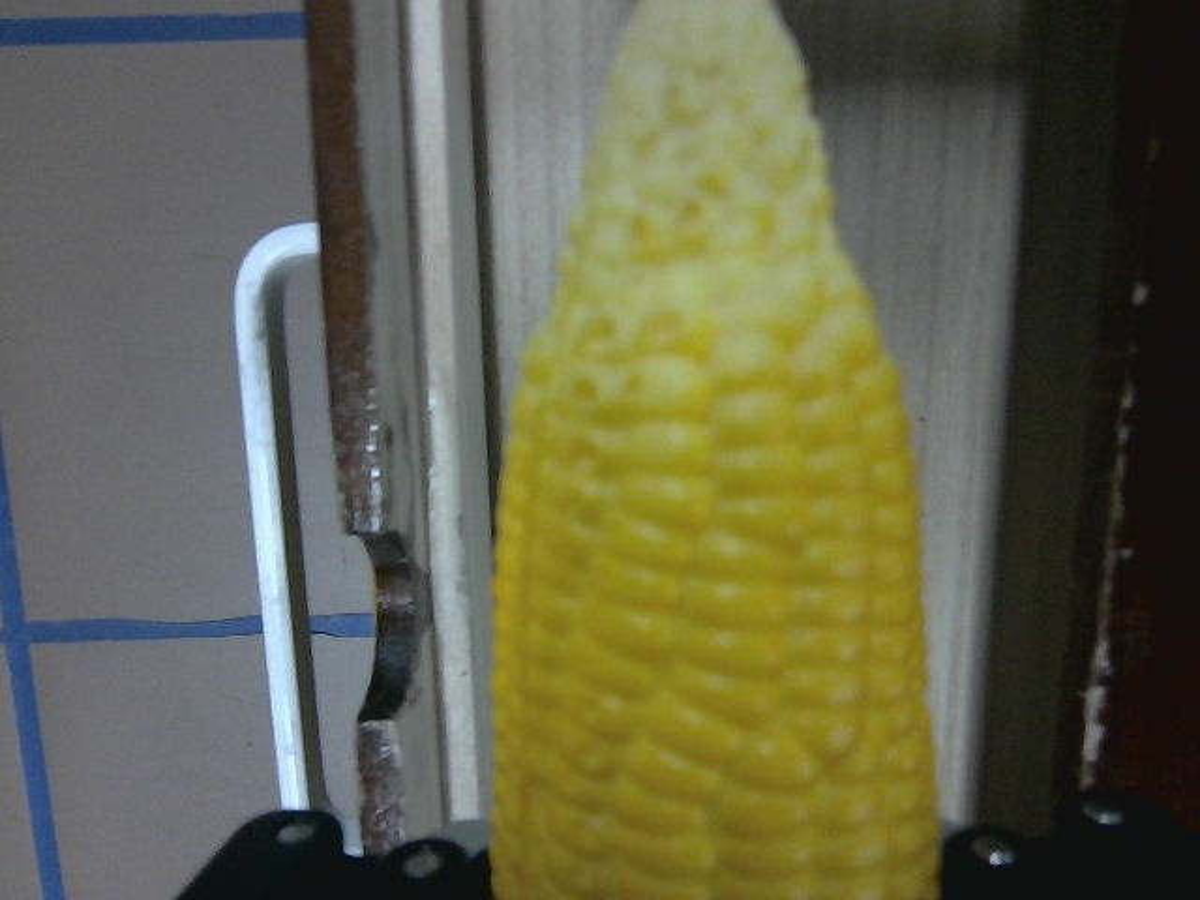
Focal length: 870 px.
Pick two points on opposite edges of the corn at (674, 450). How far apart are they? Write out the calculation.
Actual size: about 4.3 cm
Edge pixels: (507, 450), (910, 450)
Size in the image = 910 - 507 = 403 px
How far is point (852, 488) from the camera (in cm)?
8.4
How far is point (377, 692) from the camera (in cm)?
12.5
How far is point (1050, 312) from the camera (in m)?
0.127
